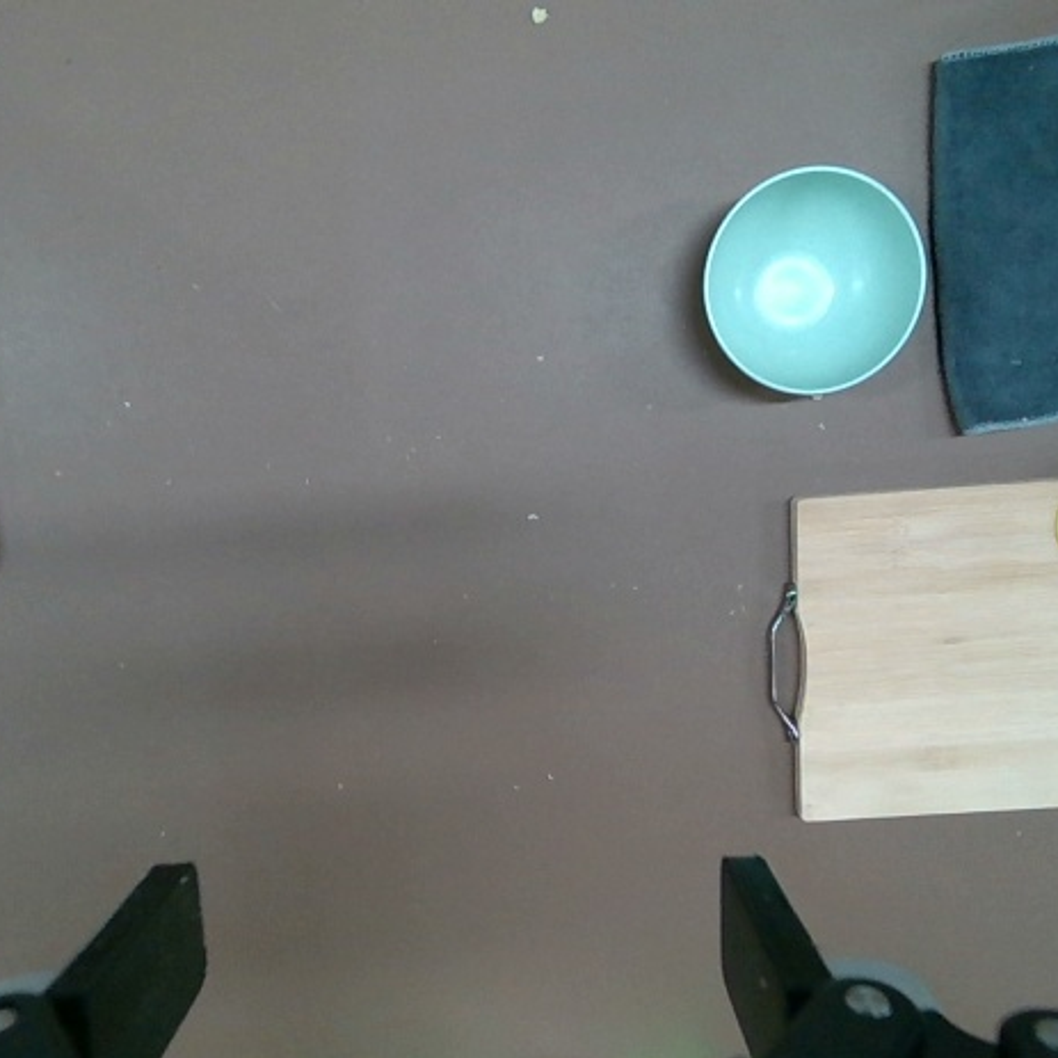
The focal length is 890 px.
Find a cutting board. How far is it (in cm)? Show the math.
Location: (976, 661)
Opposite edges: (1011, 485), (1029, 807)
Span in the image = √((1029 - 1011)² + (807 - 485)²) = 323 px
Actual span ≈ 23.4 cm
Distance from the camera = focal length × actual span / span in the image = 890 × 23.4 / 323 = 64.5 cm
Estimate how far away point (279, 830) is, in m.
0.67
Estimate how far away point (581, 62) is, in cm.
56.3
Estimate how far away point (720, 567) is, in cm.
61.8
